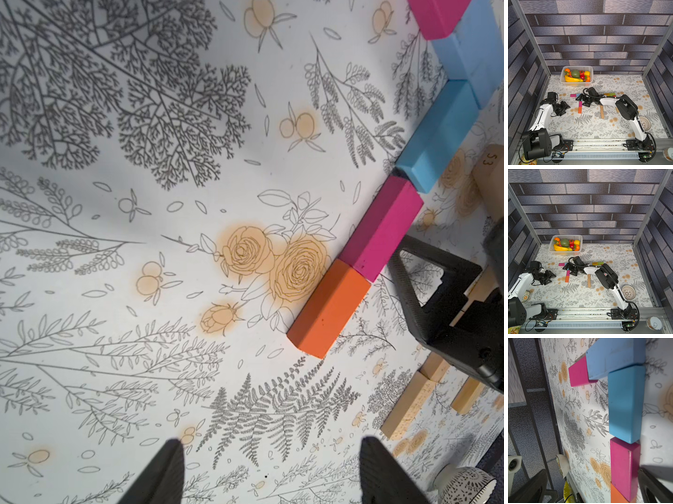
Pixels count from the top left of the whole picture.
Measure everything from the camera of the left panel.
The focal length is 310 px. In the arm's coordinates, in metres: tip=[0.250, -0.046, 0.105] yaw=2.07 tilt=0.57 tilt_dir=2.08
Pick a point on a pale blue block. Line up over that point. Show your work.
Pale blue block: pixel (474, 48)
Where the gripper would land: (175, 308)
Error right in the image ≈ 0.179 m
Error up in the image ≈ 0.114 m
Image right, in the arm's axes = (cos(yaw), sin(yaw)) = (cos(2.07), sin(2.07)) = (-0.479, 0.878)
Image up, in the arm's axes = (-sin(yaw), cos(yaw)) = (-0.878, -0.479)
Move = error right * image right + error up * image up = 0.179 * (-0.479, 0.878) + 0.114 * (-0.878, -0.479) = (-0.186, 0.103) m
New position = tip + move = (0.250, -0.046) + (-0.186, 0.103) = (0.064, 0.057) m
Distance to move = sqrt((-0.186)^2 + 0.103^2) = 0.213 m
Lined up before the move (within 0.02 m)? 0.213 >= 0.02, so no
